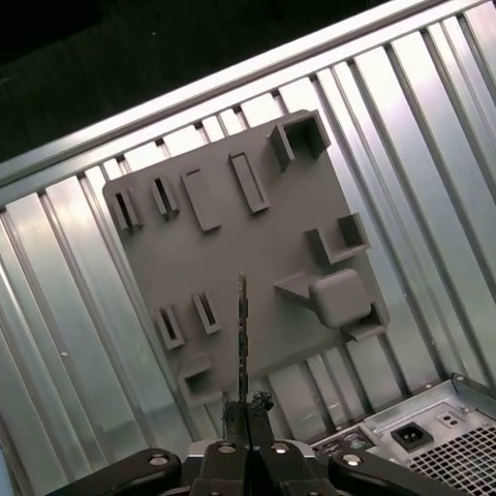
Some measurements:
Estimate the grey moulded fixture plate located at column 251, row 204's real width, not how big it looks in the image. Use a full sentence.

The breadth of the grey moulded fixture plate located at column 251, row 204 is about 20 centimeters.

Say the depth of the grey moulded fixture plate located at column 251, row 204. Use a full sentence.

The camera sees the grey moulded fixture plate located at column 251, row 204 at a depth of 37 centimeters.

